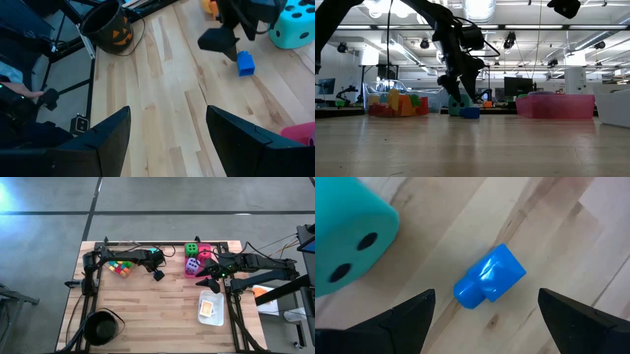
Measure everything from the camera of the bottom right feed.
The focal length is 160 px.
lateral gap from the gripper to the teal die at pixel (x=344, y=231): 79 mm to the left
the teal die at pixel (x=344, y=231) vert. offset from the gripper's centerline, wrist cam: 45 mm up
end effector to the blue block at pixel (x=490, y=283) axial: 18 mm
